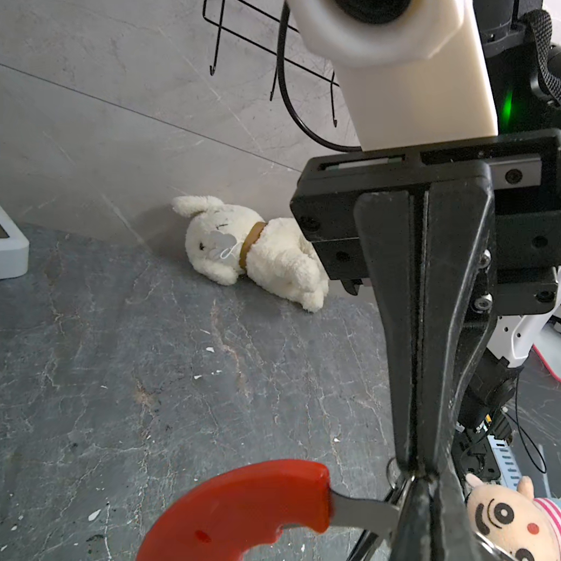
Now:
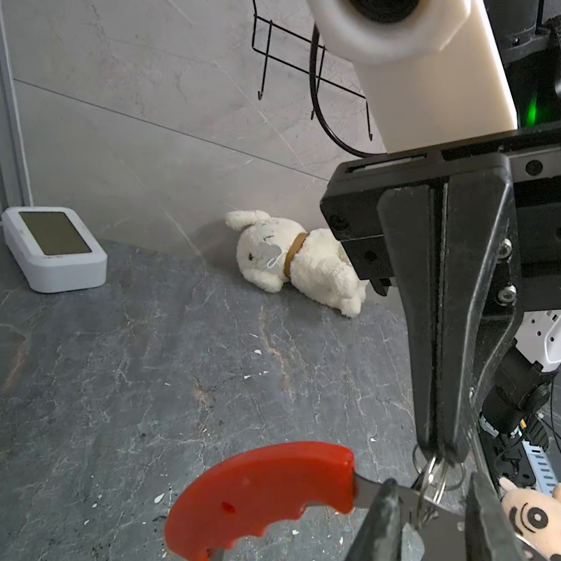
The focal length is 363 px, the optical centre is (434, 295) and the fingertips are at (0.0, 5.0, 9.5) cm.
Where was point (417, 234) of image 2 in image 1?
[397, 244]
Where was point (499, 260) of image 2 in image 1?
[479, 271]
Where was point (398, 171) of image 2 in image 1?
[375, 173]
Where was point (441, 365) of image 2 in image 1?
[422, 383]
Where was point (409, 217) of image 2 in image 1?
[389, 227]
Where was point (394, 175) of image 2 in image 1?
[371, 177]
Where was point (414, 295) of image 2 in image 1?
[394, 307]
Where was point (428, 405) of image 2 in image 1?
[408, 423]
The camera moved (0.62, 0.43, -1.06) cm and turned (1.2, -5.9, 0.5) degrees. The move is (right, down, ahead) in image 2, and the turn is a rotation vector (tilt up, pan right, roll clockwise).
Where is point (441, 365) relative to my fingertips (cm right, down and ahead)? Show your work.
In image 1: (422, 383)
Lens distortion: small
Without the rotation = (422, 383) rotated by (-1.2, 5.9, -0.5) degrees = (460, 391)
Shift in y = 391 − 365 = 26 px
Pixels from centre = 391 − 295 = 96 px
Depth = (focal length × move down − pixels from centre × move ahead) / shift = (363 × 0.43 − 96 × (-1.06)) / 26 = (156.09 − (-101.76)) / 26 = 257.85 / 26 = 9.9 cm
Right of the camera = (x − centre x) × depth / focal length = (441 − 434) × 9.9 / 363 = 0.2 cm
Down from the camera = (y − centre y) × depth / focal length = (365 − 295) × 9.9 / 363 = 1.9 cm
Offset = (right, down, depth) − fingertips = (0.2, 1.9, 9.9) − (0.0, 5.0, 9.5) = (0.2, -3.1, 0.4) cm
Between the fingers? no
